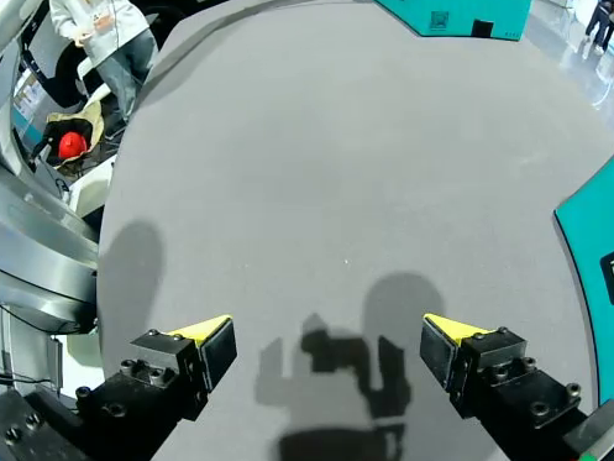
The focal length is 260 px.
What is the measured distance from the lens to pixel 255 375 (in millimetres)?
216

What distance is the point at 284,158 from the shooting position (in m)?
0.30

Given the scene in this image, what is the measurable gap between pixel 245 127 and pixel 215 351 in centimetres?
31.0

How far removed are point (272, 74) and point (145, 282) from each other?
0.36m

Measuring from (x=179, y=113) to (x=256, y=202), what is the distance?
0.861 feet

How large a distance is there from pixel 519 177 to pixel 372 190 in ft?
0.63

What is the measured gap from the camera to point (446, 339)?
8.0 cm

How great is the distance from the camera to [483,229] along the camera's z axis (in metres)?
0.23

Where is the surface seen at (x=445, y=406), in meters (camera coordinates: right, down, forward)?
(0.121, 0.159, 0.172)

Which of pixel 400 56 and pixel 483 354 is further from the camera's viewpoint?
pixel 400 56

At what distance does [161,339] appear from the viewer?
0.08 metres

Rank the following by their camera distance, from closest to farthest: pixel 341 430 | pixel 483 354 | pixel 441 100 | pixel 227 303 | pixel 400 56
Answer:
pixel 483 354 < pixel 341 430 < pixel 227 303 < pixel 441 100 < pixel 400 56

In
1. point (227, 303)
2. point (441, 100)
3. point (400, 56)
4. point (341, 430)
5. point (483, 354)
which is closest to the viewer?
point (483, 354)

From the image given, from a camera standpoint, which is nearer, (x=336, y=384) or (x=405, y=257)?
(x=336, y=384)

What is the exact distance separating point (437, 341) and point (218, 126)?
374 millimetres

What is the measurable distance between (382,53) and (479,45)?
238 millimetres

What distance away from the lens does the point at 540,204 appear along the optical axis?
0.714 feet

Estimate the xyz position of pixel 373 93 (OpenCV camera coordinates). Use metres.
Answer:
(0.090, -0.191, 0.320)

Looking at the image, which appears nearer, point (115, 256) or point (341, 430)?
point (341, 430)

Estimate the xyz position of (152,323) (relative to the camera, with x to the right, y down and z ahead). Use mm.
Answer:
(-181, 107, 253)

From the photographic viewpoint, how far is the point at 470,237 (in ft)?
0.74

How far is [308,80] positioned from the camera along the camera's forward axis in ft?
1.16

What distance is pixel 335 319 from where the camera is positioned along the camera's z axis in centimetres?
22.4
